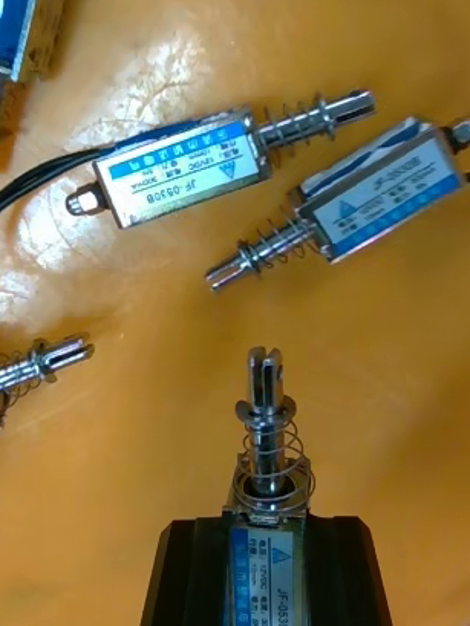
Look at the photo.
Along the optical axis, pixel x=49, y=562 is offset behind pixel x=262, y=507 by 5.4 cm.
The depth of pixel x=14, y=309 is 13.3 cm.
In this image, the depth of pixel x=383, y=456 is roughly 14.5 cm.
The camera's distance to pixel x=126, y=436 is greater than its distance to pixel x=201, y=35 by 3.2 cm.
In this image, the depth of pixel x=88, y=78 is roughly 11.6 cm.
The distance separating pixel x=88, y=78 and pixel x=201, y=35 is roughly 2.4 cm.
